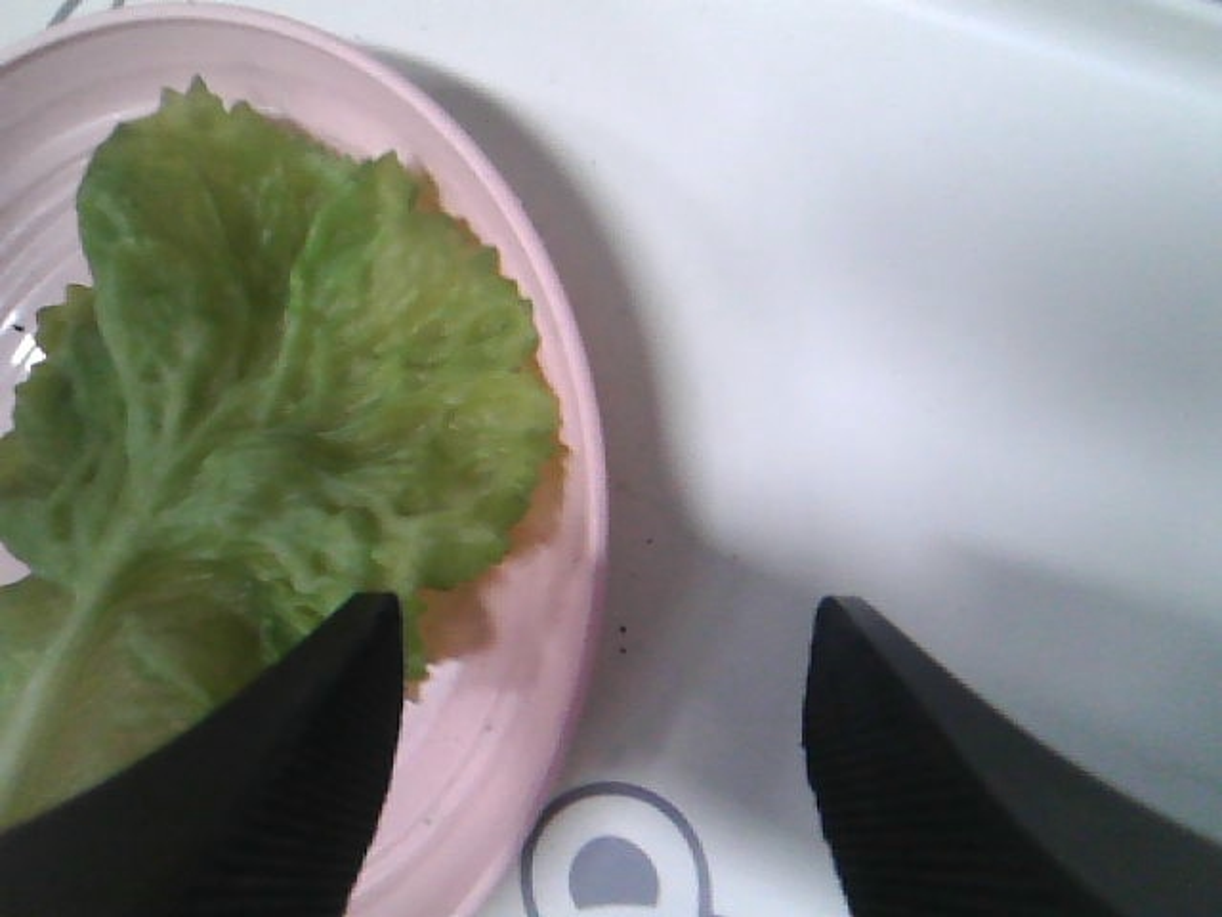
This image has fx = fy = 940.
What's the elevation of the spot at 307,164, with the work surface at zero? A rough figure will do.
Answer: approx. 2 cm
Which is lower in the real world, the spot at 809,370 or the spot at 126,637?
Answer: the spot at 809,370
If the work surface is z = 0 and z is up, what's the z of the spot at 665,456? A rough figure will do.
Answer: approx. 0 cm
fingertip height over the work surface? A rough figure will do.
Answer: approx. 6 cm
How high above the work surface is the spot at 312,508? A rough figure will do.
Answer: approx. 3 cm
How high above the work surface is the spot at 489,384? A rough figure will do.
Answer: approx. 2 cm
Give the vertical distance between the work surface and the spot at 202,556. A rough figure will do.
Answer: approx. 3 cm
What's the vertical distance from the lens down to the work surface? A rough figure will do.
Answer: approx. 18 cm
